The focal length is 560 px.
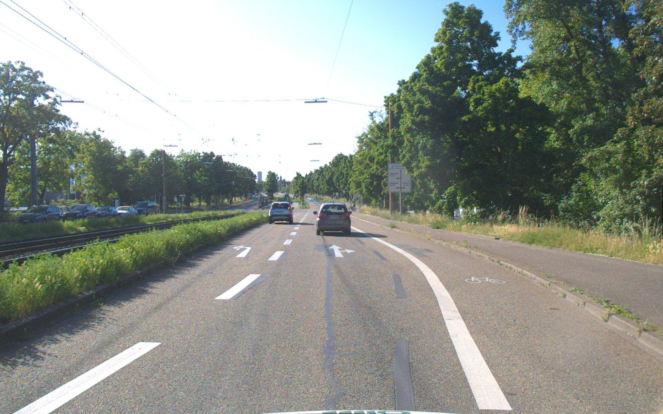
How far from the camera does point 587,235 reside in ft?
55.5

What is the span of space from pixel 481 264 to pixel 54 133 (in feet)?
168

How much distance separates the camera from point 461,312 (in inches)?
317

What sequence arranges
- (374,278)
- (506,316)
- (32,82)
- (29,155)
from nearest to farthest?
(506,316) < (374,278) < (32,82) < (29,155)

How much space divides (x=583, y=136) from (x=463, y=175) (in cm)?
842

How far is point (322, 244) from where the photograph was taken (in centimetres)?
2021

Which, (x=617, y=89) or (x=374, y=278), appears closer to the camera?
(x=374, y=278)

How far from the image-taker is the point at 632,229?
1652 centimetres

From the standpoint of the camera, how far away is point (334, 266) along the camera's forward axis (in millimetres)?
13308

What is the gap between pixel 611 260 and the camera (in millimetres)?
13274

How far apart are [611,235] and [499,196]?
1384cm

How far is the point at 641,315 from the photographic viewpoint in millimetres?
7338

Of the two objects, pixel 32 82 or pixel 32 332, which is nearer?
pixel 32 332

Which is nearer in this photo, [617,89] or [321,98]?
[617,89]

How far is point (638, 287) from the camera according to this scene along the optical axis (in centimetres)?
943

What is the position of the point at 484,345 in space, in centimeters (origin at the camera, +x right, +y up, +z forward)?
(165, -151, 622)

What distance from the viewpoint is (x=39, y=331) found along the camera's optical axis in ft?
21.6

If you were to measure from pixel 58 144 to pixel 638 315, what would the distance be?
56.0 meters

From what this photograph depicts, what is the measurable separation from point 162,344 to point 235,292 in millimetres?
3499

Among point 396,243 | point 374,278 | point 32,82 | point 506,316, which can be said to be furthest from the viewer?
point 32,82

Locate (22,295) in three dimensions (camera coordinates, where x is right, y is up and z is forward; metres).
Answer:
(-3.86, -1.07, 6.83)

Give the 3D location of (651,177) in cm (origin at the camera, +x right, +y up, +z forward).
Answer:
(826, 67, 1463)

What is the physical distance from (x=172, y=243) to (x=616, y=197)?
1334 cm
